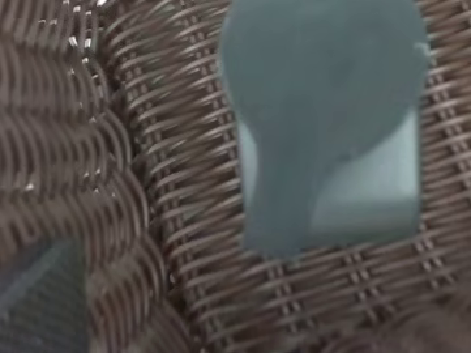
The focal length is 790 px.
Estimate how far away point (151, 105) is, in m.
0.264
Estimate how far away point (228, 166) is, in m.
0.258
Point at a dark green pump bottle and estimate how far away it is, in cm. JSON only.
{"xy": [325, 92], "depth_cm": 12.3}
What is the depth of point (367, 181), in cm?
14.9
